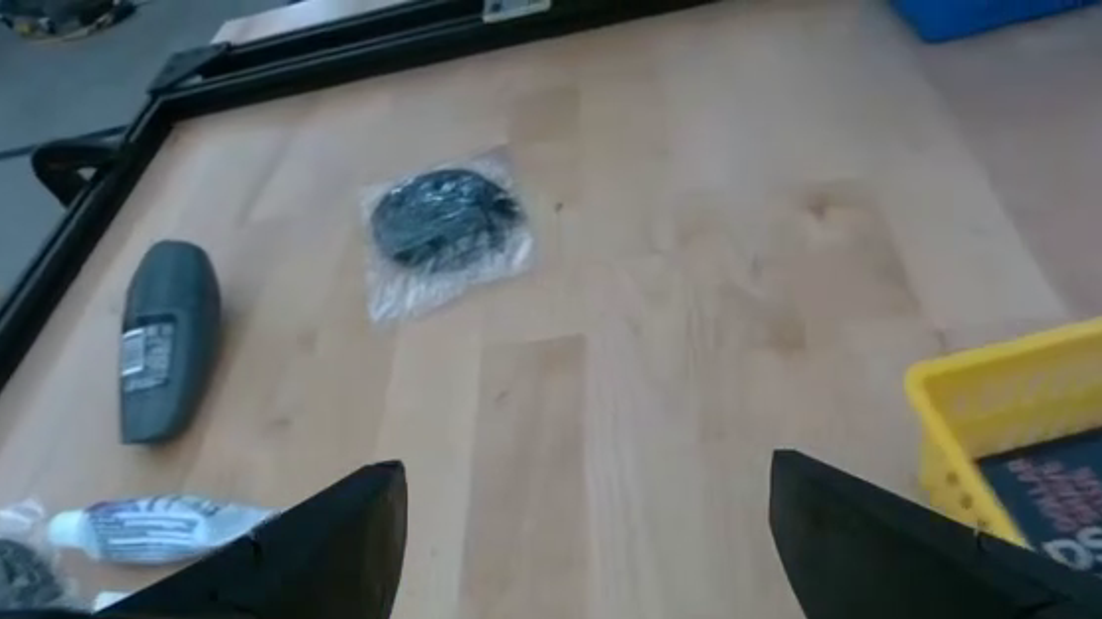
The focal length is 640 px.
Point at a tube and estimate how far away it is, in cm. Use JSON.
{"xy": [143, 530], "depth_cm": 26.9}
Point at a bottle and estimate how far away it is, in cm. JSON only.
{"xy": [163, 356], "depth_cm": 31.8}
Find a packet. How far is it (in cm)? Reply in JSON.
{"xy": [446, 220], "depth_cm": 35.5}
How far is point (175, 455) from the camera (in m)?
0.316
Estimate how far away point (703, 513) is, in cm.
23.4
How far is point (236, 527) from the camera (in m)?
0.262
